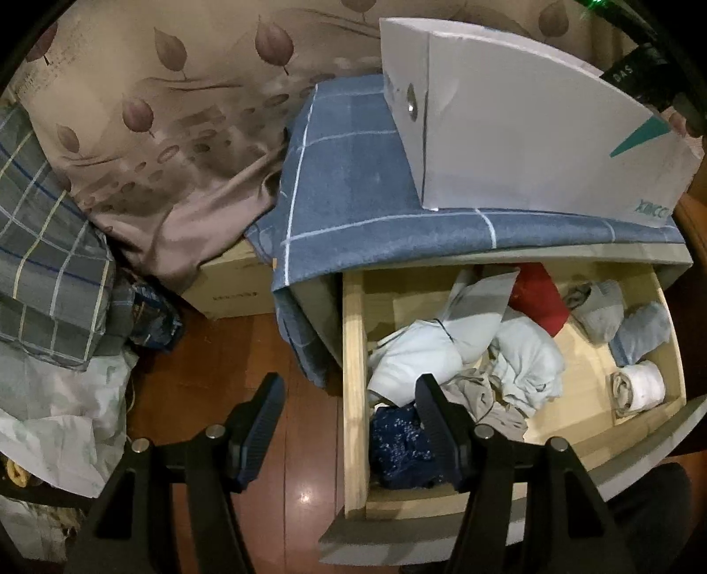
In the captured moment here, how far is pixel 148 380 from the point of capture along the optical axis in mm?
672

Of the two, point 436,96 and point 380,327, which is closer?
point 436,96

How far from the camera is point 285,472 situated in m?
0.52

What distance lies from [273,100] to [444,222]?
418mm

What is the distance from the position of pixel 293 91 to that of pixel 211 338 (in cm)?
65.7

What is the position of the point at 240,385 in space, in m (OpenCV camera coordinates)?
(-0.278, 0.208, 0.633)

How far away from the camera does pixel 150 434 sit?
0.59 metres

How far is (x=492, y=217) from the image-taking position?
0.16 m

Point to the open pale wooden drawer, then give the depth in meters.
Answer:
[353,353], 0.210 meters

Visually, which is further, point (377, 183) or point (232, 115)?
point (232, 115)

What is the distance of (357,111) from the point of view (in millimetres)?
261

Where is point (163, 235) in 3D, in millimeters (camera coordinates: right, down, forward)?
(-428, -158, 505)

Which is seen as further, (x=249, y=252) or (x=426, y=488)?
(x=249, y=252)

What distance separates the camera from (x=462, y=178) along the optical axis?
0.15 meters

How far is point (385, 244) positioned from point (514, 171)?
0.329 feet

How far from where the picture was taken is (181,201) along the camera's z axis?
520 mm

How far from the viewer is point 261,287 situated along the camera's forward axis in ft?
1.91

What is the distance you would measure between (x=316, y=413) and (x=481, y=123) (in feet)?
1.97
